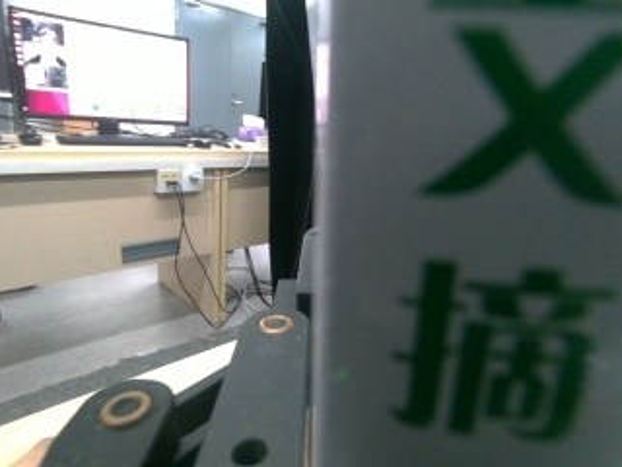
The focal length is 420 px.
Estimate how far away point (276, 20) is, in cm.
141.0
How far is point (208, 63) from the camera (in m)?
4.125
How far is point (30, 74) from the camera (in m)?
1.460
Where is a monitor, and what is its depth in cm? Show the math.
Location: (102, 72)
Edge pixels: (88, 119), (105, 25)
Span in pixels = √((105 - 88)² + (119 - 25)²) = 96 px
Physical span ≈ 35.1 cm
Depth = focal length × physical span / span in pixels = 420 × 35.1 / 96 = 153.6 cm
